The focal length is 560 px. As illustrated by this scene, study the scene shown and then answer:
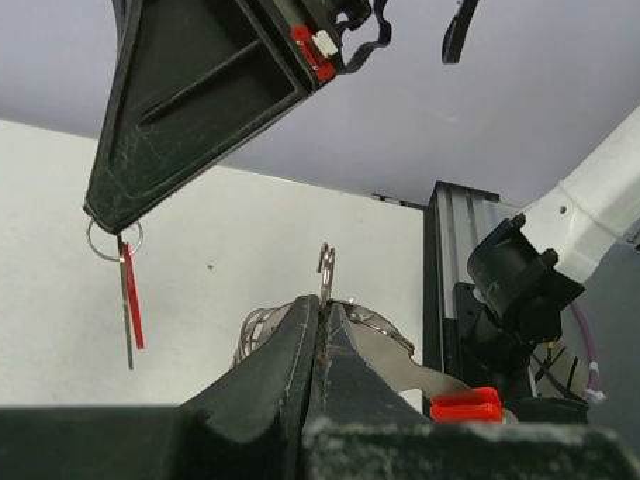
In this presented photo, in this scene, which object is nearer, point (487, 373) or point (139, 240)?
point (487, 373)

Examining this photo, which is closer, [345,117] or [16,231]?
[16,231]

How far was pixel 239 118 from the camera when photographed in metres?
0.190

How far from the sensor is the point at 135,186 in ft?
0.595

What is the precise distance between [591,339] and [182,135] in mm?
550

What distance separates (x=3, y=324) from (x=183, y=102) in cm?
40.6

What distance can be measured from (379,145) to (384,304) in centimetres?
26.0

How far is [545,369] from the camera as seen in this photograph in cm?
54.7

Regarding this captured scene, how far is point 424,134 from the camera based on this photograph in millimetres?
742

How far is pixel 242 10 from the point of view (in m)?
0.185

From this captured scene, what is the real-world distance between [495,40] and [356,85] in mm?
177

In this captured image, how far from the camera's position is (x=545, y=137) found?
722 mm

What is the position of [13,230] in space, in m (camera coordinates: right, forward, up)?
(-0.322, 0.589, 0.010)

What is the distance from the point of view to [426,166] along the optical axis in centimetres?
77.1

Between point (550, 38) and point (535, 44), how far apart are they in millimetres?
18

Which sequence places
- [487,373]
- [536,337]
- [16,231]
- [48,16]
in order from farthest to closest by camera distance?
[48,16]
[16,231]
[487,373]
[536,337]

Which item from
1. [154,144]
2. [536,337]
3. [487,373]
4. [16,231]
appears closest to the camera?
[154,144]

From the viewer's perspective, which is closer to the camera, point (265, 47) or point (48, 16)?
point (265, 47)

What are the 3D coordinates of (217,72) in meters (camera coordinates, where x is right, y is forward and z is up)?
(-0.034, 0.186, 0.056)

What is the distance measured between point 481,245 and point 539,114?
314mm

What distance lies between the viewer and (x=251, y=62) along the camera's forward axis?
19.0 cm

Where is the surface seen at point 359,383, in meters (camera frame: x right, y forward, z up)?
(0.006, 0.089, -0.023)

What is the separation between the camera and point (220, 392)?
86 millimetres
